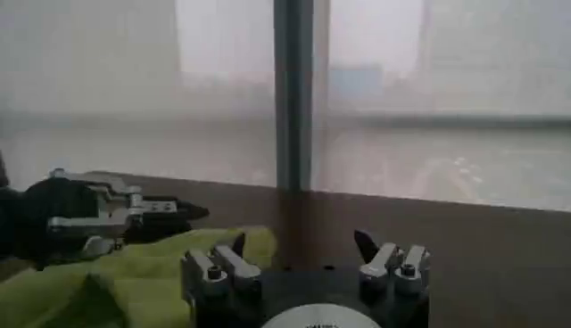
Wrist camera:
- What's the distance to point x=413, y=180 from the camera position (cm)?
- 80.0cm
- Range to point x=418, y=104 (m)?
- 0.751m
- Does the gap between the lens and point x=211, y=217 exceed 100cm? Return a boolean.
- false
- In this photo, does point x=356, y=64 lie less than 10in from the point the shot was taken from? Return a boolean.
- false
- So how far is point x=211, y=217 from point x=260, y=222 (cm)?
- 9.0cm
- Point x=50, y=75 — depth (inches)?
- 38.0in
